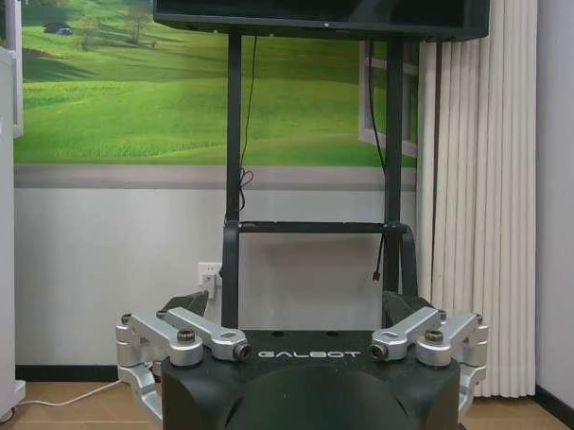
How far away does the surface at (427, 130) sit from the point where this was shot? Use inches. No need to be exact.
~47 inches

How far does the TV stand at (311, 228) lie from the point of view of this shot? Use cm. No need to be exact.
~103 centimeters

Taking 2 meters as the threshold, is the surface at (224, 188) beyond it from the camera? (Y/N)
N

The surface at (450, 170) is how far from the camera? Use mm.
~1178 millimeters

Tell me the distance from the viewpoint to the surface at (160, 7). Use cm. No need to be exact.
~99 centimeters

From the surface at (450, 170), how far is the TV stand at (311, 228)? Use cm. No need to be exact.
~51 centimeters

